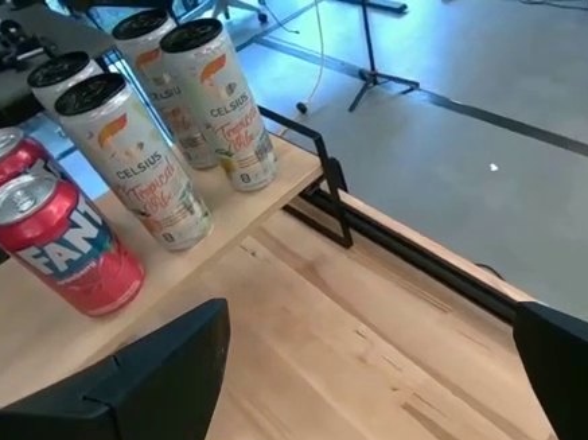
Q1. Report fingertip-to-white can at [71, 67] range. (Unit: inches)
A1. 14.7

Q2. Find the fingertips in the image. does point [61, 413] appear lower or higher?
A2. lower

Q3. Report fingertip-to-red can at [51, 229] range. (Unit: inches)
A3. 11.3

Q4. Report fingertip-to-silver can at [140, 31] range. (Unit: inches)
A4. 15.5

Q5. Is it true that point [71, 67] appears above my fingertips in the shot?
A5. yes

